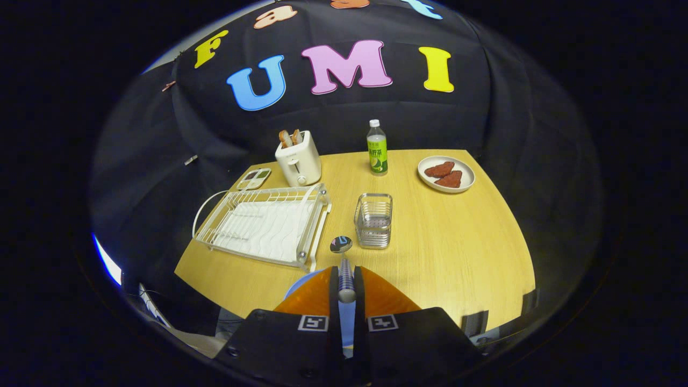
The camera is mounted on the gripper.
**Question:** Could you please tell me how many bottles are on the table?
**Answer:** There is one bottle on the table.

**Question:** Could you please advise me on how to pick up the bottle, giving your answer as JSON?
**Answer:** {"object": "bottle", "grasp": "close the gripper around the sides of the body", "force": "gentle but firm, so it is not squashed", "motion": "lift straight up and keep it upright"}

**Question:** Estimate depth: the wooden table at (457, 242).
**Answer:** about 12.9 inches

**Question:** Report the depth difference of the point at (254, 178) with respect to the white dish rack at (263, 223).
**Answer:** about 9.5 inches

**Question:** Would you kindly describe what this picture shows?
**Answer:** A gripper reaches towards a wooden table holding a toaster, a bottle, a rack, a clear container and a plate of food, with colourful letters on a dark cloth behind.

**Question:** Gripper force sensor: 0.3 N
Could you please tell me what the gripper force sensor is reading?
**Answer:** The gripper force sensor is reading 0.3 N.

